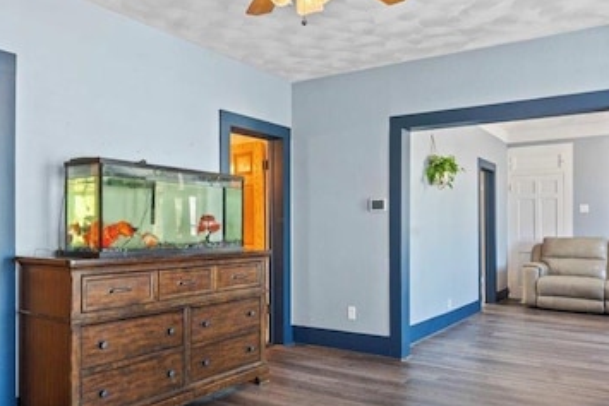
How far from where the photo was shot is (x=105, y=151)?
11.0 ft

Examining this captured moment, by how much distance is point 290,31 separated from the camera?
12.5 feet

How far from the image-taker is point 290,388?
3.63 meters

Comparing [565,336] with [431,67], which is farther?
[565,336]

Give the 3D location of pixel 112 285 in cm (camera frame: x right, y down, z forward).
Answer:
(-99, 42, 268)

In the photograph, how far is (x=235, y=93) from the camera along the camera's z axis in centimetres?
449

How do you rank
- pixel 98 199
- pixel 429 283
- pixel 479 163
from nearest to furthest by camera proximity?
pixel 98 199 → pixel 429 283 → pixel 479 163

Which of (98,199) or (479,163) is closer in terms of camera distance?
(98,199)

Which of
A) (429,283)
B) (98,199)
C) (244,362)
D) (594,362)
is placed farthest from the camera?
(429,283)

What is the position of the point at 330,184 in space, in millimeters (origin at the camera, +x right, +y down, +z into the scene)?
(228, -166, 4945)

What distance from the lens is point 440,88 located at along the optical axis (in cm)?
443

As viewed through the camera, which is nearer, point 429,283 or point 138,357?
point 138,357

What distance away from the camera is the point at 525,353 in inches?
184

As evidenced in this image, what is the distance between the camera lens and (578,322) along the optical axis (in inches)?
242

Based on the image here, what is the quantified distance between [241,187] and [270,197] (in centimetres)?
117

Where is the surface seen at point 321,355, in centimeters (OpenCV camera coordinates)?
(14, 133, 457)

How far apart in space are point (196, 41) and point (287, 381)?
260cm

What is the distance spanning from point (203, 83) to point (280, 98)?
103 cm

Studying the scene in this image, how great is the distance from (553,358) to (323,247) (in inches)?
84.6

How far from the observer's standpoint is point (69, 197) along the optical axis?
3.06 m

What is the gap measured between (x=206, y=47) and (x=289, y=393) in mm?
2634

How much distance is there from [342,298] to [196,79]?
2274mm

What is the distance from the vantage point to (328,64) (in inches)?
181
